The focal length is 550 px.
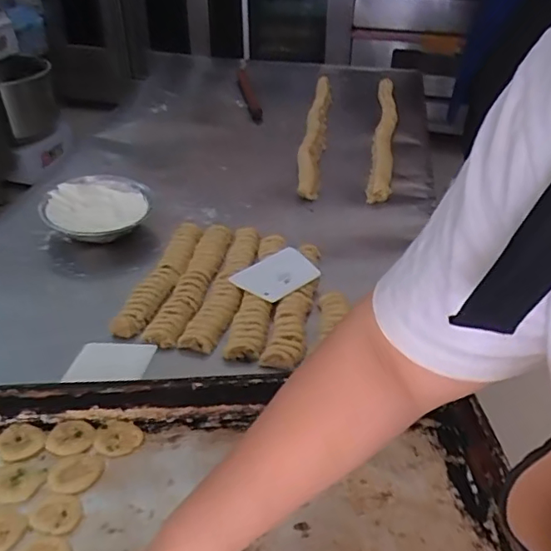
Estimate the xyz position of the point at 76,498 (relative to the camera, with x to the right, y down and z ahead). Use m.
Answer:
(-0.183, 0.206, 0.512)

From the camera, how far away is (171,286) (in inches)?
34.53

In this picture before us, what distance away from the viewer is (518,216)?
245 millimetres

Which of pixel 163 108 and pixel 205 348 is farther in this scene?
pixel 163 108

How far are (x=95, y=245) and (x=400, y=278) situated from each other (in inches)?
28.51

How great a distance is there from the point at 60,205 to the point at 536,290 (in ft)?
3.042

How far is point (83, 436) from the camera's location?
56.3cm

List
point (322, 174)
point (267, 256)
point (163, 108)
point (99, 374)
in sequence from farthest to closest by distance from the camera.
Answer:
point (163, 108), point (322, 174), point (267, 256), point (99, 374)

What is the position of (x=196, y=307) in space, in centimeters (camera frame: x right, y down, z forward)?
(-12.1, 4.9, 84.3)

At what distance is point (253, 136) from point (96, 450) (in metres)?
0.902

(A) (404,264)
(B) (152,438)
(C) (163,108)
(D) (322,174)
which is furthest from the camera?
(C) (163,108)

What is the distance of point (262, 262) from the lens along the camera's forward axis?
905mm

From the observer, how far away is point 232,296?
2.792 ft

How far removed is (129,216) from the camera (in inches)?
41.07

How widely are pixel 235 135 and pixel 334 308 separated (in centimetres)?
65.3

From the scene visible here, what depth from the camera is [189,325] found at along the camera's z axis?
0.786 metres

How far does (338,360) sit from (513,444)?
20.6 cm

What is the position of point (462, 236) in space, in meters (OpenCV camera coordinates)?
(0.097, -0.020, 0.288)

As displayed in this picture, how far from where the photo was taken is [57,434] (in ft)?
1.849

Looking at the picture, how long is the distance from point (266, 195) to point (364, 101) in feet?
1.637

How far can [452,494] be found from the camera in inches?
20.45

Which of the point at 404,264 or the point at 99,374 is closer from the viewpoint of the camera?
the point at 404,264

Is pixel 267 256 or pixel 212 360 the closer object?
pixel 212 360
